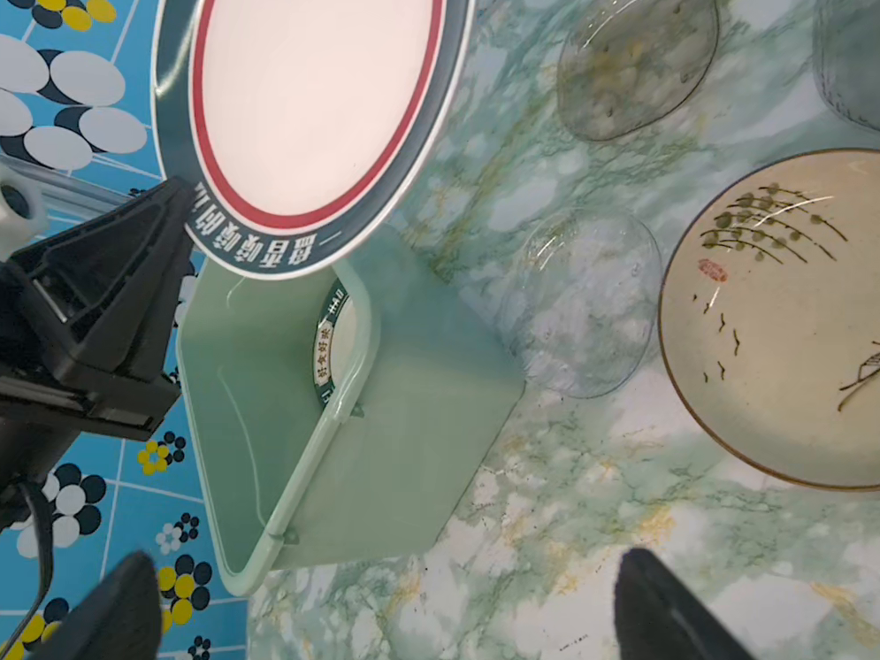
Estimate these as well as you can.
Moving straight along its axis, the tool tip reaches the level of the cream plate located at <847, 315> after 9 inches.
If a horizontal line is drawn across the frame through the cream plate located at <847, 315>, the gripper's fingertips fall below it.
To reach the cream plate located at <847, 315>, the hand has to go right.
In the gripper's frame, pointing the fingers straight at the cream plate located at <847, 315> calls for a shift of 11 inches right and 4 inches down.
